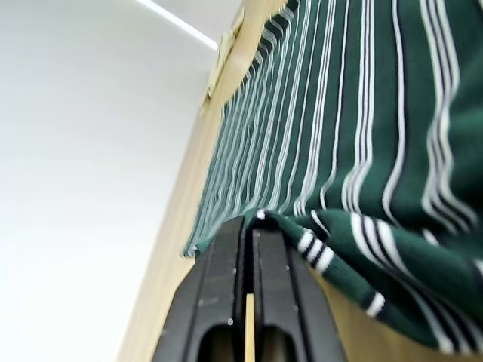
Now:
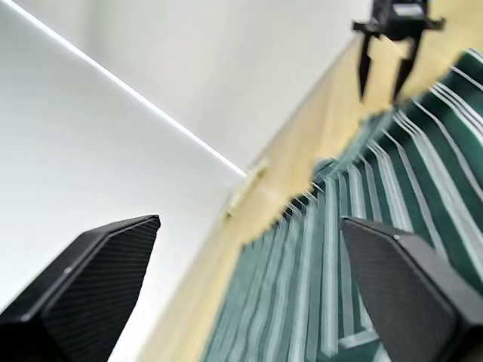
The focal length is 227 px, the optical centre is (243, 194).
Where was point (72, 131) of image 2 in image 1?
[11, 30]
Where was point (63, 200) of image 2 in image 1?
[32, 110]
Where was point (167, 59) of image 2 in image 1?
out of view
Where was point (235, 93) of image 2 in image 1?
out of view
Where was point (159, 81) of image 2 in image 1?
out of view
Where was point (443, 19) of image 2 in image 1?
out of view
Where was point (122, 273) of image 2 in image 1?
on the gripper
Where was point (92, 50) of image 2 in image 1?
out of view
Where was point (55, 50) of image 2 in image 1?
out of view
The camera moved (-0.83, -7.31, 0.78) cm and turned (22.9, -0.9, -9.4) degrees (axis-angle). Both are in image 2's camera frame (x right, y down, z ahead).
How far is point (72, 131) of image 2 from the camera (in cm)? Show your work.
Same point in image 1: (11, 30)
Lens distortion: too large to triangulate
Depth ≈ 78.6 cm
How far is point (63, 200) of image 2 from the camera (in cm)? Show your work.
Same point in image 1: (32, 110)
Lens distortion: small
Without the rotation = (32, 110) rotated by (-22.9, 0.9, 9.4) degrees = (64, 175)
Disparity in y = 175 - 200 = -25 px
Pixels from centre = 175 - 194 = -19 px
Depth = (focal length × move down - pixels from centre × move ahead) / disparity = (227 × (-7.31) - (-19) × 0.78) / (-25) = (-1659.37 - (-14.82)) / (-25) = -1644.55 / (-25) = 65.8 cm
